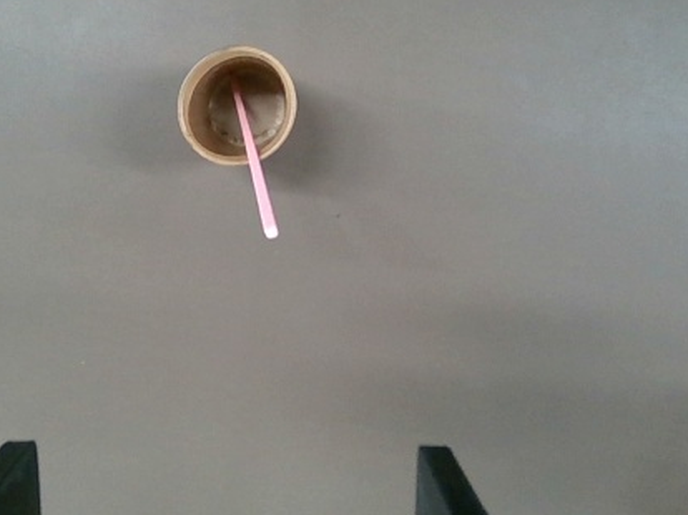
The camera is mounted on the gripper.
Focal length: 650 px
Looking through the gripper camera, what's the vertical distance between the gripper's aim line and the tan cup at (196, 100) in centimetres?
Answer: About 11.7 centimetres up.
Horizontal alignment with the tan cup at (196, 100) requires moving which way, left or right?
Answer: I'm going with left.
Give me the range from the camera to the tan cup at (196, 100). I need it in centimetres.
Answer: Roughly 48.1 centimetres from the viewpoint.
